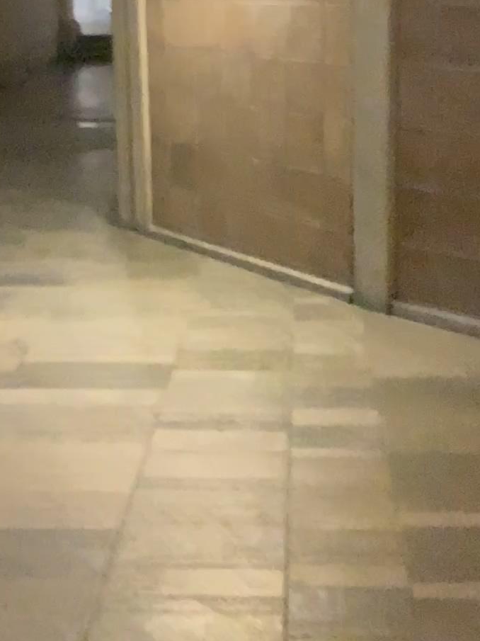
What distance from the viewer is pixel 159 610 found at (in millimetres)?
2759

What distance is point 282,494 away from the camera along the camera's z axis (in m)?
3.32

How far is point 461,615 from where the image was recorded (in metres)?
2.72

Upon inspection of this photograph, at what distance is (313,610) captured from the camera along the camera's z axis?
9.03ft

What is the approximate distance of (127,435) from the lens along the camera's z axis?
372 centimetres

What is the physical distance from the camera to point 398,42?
455 centimetres

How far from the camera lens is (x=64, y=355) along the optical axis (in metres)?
4.43

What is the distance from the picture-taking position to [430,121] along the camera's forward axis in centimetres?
454

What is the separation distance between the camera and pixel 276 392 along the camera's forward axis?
4.05m
